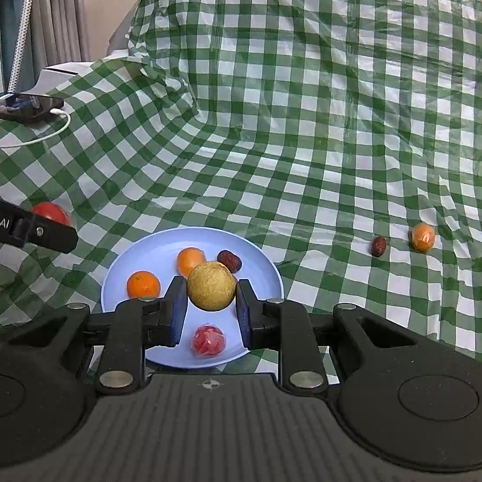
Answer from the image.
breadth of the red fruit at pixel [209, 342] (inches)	1.3
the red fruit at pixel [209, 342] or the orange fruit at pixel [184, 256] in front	red fruit
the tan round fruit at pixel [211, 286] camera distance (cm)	13.1
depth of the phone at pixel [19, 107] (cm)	41.2
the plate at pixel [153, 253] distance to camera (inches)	15.9
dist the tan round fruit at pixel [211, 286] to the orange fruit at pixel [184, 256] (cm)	24.9
